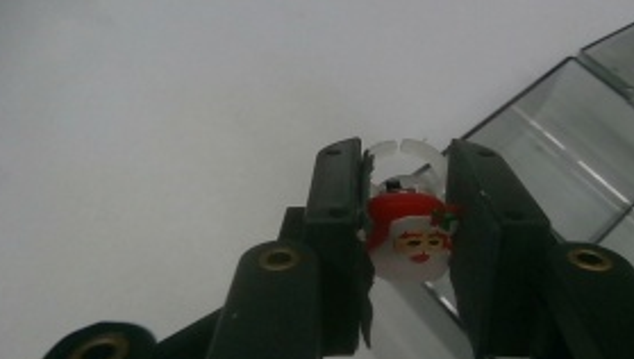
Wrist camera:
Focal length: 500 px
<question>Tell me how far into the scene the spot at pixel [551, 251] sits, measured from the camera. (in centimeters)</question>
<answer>around 6.9 cm</answer>
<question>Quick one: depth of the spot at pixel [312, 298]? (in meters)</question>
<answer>around 0.062 m</answer>
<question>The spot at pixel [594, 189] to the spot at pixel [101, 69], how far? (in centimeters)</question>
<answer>around 25.6 cm</answer>
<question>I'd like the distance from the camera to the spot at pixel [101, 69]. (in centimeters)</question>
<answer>around 26.7 cm</answer>
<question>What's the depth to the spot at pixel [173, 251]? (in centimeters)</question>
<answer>around 21.8 cm</answer>
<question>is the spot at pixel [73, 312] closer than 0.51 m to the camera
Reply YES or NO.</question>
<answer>YES</answer>
